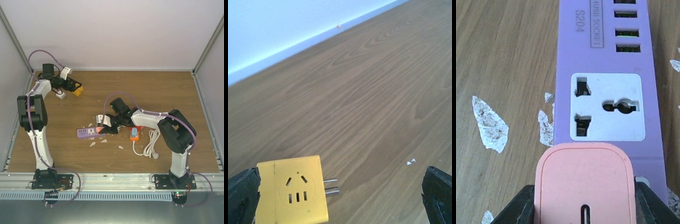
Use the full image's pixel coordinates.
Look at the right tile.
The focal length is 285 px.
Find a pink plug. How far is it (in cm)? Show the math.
Position in the image: (583, 217)
Edges: (535, 209), (635, 209)
Apparent size = 635 − 535 = 100 px
True size ≈ 2.7 cm
Distance from the camera = focal length × true size / apparent size = 285 × 2.7 / 100 = 7.7 cm
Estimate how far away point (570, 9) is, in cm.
15.2
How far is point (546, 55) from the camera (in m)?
0.176
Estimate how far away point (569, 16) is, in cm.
15.1
